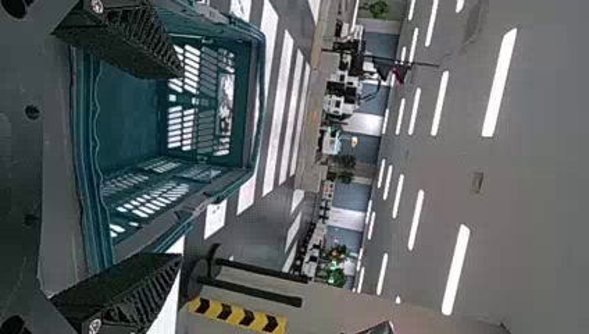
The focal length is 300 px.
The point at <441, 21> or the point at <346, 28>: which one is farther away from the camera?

It would be the point at <346, 28>.

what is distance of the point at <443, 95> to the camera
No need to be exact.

I'd estimate 5.8m.

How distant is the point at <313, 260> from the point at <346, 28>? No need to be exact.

About 7.0m apart.

